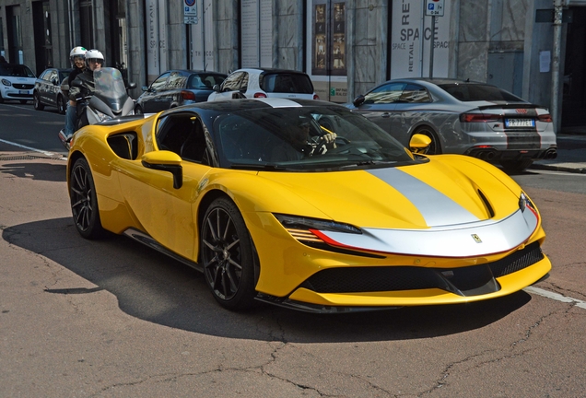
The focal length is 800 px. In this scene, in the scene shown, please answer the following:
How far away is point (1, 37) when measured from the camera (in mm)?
52562

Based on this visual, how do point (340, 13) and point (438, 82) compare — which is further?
point (340, 13)

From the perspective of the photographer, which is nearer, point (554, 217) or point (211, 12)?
point (554, 217)

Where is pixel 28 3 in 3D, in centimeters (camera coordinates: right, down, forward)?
(-1550, -1145, 4700)

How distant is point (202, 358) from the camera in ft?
14.1

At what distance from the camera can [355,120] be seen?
6.15m

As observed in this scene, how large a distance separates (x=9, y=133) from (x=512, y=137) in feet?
39.9

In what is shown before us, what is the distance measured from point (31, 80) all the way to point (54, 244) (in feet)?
88.8

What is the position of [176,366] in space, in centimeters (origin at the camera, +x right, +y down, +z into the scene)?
(-61, 88, 421)

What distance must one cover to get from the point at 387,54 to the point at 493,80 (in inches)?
173

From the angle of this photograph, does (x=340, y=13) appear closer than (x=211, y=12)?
Yes

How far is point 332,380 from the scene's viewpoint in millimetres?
3973

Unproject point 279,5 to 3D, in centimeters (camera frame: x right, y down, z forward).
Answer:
(-43, -631, 2616)

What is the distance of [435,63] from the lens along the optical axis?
68.8 ft

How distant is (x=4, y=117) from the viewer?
24.2 metres

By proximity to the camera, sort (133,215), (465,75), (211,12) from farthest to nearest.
(211,12) > (465,75) > (133,215)

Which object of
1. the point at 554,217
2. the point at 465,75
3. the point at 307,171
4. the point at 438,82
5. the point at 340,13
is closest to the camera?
the point at 307,171

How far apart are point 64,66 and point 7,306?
129 ft

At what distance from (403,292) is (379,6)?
18.8 meters

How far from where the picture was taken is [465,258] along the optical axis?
4426mm

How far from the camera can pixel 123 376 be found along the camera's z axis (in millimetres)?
4078

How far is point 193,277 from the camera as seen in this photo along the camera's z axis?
5945mm

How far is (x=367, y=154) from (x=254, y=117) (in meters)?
0.85
